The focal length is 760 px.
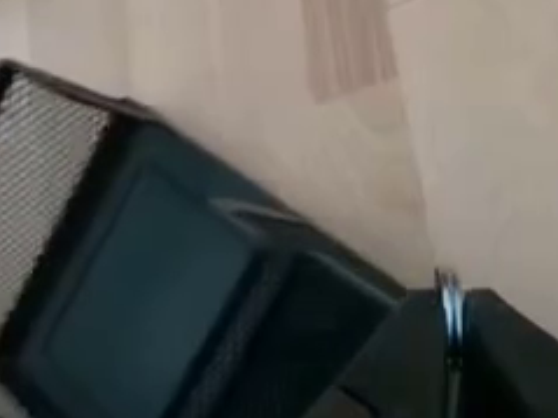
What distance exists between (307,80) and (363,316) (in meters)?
0.075

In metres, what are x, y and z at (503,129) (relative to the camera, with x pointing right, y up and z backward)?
(0.058, 0.020, -0.188)

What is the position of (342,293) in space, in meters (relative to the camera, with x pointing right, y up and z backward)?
(0.016, -0.021, -0.192)

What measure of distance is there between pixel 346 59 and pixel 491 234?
68mm

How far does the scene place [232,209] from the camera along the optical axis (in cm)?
22.3

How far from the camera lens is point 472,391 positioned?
0.089m

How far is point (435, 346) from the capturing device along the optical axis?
83mm

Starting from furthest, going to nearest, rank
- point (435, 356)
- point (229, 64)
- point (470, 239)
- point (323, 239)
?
1. point (229, 64)
2. point (323, 239)
3. point (470, 239)
4. point (435, 356)

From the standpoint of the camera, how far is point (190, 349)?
0.227 metres

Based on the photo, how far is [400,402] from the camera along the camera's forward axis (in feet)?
0.230

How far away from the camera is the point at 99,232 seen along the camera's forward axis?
258 mm

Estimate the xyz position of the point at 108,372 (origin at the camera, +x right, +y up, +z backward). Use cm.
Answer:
(-5.2, -5.1, -24.5)

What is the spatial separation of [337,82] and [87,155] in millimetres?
96

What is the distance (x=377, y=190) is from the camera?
0.206 metres

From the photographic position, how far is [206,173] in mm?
237

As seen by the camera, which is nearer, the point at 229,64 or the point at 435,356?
the point at 435,356

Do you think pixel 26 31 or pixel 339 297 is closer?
pixel 339 297

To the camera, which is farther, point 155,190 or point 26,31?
point 26,31

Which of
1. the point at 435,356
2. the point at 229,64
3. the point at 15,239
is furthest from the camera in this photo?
the point at 15,239

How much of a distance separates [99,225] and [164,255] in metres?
0.032

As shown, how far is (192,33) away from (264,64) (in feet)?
0.106

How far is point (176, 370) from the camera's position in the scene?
22.9 centimetres
